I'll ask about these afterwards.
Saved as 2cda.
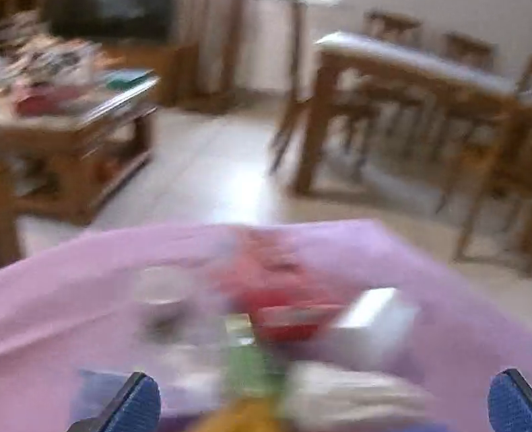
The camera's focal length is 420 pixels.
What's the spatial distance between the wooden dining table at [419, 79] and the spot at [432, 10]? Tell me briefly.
Roughly 1.67 m.
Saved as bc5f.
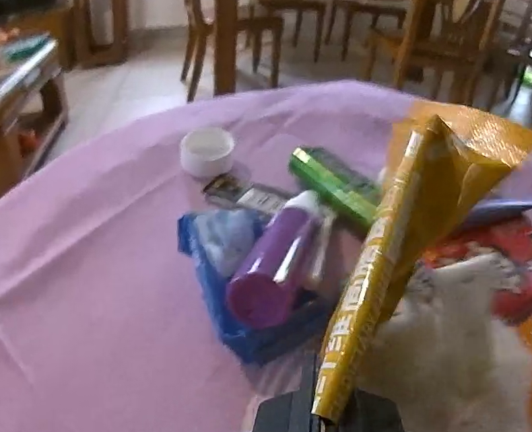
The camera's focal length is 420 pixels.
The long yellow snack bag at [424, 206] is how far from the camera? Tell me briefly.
About 0.12 m from the camera.
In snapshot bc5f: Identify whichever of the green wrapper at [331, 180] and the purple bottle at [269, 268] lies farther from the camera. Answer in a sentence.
The more distant is the green wrapper.
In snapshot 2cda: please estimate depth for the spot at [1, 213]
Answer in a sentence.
It's roughly 0.89 m from the lens.
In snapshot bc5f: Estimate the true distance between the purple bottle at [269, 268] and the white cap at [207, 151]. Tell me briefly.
0.17 m or so.
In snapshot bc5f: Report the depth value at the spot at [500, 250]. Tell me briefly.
Somewhere near 0.19 m.
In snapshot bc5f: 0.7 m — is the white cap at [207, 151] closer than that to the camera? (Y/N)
Y
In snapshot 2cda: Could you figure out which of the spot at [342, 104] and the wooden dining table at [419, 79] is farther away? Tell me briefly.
Farther: the spot at [342, 104]
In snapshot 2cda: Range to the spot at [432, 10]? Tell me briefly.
Estimated at 2.87 m.
